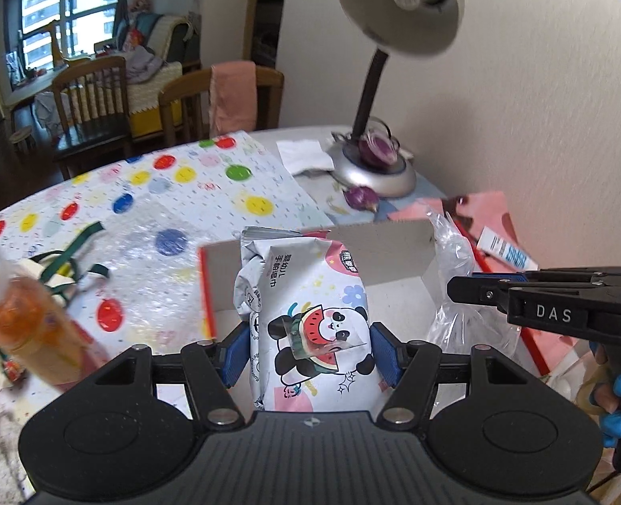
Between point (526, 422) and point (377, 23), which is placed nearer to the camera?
point (526, 422)

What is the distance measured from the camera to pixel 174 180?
44.2 centimetres

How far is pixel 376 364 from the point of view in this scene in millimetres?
120

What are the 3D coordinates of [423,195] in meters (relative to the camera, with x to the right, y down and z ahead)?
(0.208, -0.105, 0.516)

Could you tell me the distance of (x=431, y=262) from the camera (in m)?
0.359

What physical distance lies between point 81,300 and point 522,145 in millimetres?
705

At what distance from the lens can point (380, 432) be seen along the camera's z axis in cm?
5.2

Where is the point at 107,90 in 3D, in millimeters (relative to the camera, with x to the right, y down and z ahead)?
(-1109, -887, 1177)

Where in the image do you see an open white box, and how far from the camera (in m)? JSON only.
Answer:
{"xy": [393, 254], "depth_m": 0.326}

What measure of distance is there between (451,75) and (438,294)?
0.429 m

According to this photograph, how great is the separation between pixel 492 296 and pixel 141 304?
0.331 meters

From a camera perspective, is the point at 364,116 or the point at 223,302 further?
the point at 364,116

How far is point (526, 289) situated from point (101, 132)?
160.9cm

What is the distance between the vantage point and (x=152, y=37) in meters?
1.543

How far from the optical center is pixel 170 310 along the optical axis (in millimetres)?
299

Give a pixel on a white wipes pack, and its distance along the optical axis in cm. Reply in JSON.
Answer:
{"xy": [305, 301], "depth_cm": 13.8}

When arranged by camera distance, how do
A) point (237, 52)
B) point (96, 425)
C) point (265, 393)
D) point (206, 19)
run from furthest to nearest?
point (237, 52)
point (206, 19)
point (265, 393)
point (96, 425)

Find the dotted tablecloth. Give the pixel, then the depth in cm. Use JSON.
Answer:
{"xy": [174, 190], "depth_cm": 42.7}

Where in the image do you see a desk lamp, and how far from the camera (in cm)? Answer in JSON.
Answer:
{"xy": [374, 170], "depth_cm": 48.3}

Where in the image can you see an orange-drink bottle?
(30, 330)

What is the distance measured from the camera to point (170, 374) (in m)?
0.081

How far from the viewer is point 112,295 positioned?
0.295m
